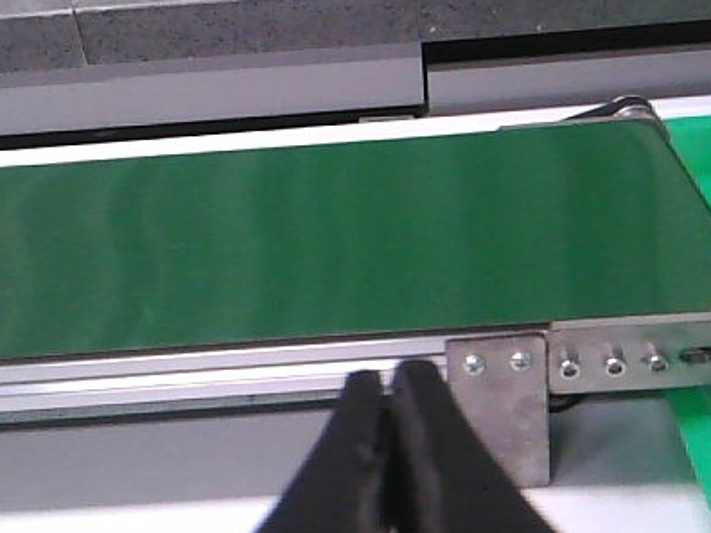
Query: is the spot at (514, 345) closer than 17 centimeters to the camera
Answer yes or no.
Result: no
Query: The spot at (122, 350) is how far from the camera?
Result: 30.7 centimeters
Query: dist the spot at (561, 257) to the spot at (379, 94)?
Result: 30.6 centimeters
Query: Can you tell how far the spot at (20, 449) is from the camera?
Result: 37.4 centimeters
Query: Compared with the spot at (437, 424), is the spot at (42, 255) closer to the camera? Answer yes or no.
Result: no
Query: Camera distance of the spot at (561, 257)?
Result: 32.5 centimeters
